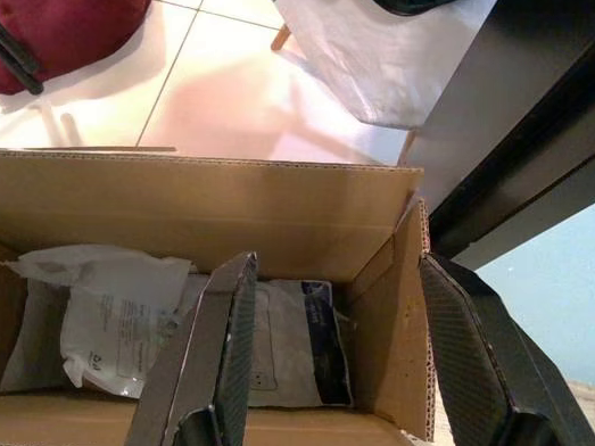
the spot at column 317, row 123 camera range: 83.4 centimeters
the spot at column 274, row 327 camera depth: 60.5 centimeters
Euclidean the spot at column 143, row 272–the spot at column 270, row 337: 18.0 centimeters
the spot at column 229, row 435 distance to camera: 7.4 centimeters
the spot at column 121, row 135 depth estimate: 81.3 centimeters
